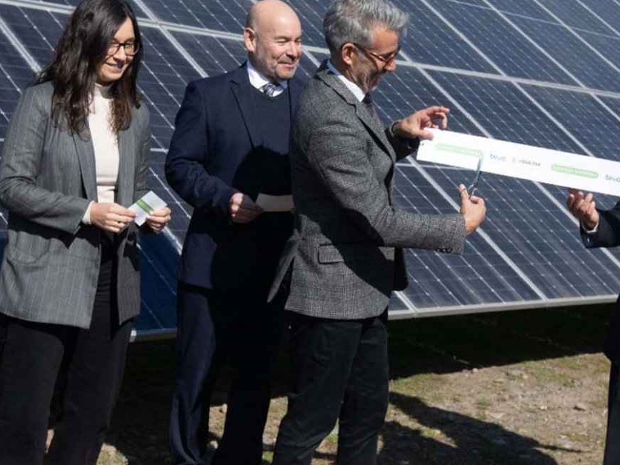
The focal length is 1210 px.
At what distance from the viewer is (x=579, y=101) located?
34.2 feet

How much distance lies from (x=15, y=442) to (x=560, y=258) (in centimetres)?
453

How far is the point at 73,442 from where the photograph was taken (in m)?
5.05

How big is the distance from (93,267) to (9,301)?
1.12ft

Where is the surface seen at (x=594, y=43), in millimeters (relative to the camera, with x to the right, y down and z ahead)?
(2948, -1963, 12337)

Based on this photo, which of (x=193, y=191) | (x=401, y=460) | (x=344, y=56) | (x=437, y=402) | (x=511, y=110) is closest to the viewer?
(x=344, y=56)

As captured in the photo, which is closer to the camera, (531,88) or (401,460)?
(401,460)

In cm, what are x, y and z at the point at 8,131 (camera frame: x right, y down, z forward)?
(-114, -38, 467)

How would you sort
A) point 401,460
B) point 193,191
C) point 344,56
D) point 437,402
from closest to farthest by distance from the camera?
point 344,56, point 193,191, point 401,460, point 437,402

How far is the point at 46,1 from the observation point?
746 centimetres

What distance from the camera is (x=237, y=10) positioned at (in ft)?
28.5

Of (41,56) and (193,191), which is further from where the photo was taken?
(41,56)

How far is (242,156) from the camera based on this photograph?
5.45m

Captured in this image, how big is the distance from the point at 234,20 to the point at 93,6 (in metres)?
3.83

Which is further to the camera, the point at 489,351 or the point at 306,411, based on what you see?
the point at 489,351

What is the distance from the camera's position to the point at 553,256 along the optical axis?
26.9 ft

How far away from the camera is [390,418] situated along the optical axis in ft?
24.4

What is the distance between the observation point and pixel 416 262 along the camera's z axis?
24.1ft

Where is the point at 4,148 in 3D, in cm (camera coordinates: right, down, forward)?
(-116, -32, 469)

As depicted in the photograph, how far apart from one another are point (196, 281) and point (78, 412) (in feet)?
2.57

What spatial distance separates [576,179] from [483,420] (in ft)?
9.92

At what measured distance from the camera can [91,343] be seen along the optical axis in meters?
4.97

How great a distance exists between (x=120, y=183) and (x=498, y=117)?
4.83 m
